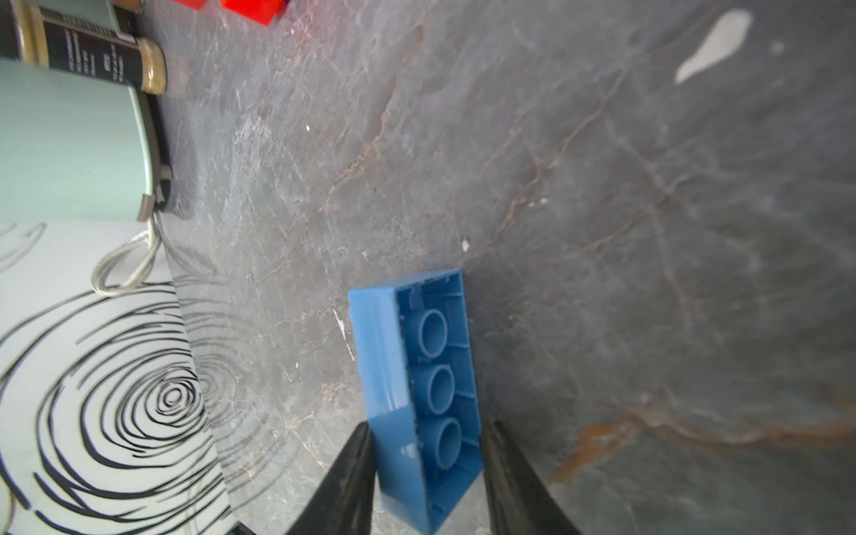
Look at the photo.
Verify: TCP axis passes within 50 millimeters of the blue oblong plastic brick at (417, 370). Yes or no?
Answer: Yes.
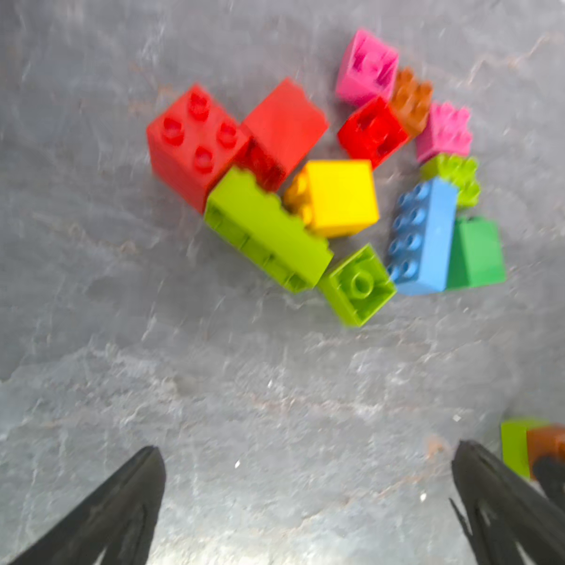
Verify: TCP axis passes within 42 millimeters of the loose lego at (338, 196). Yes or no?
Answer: No.
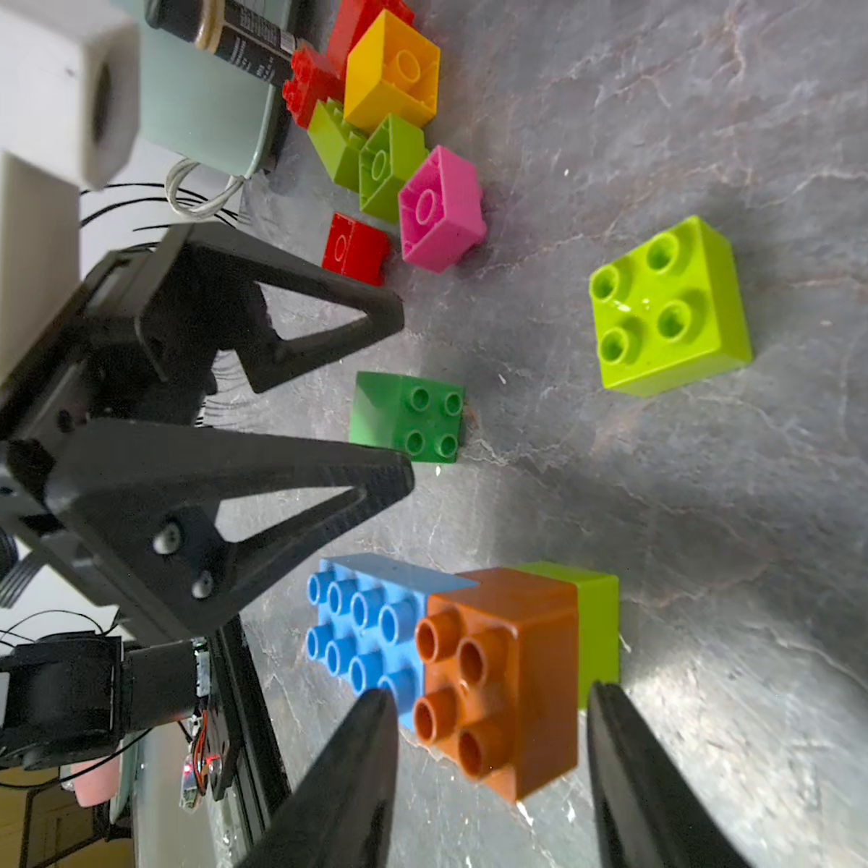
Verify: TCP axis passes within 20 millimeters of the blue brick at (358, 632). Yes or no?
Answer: No.
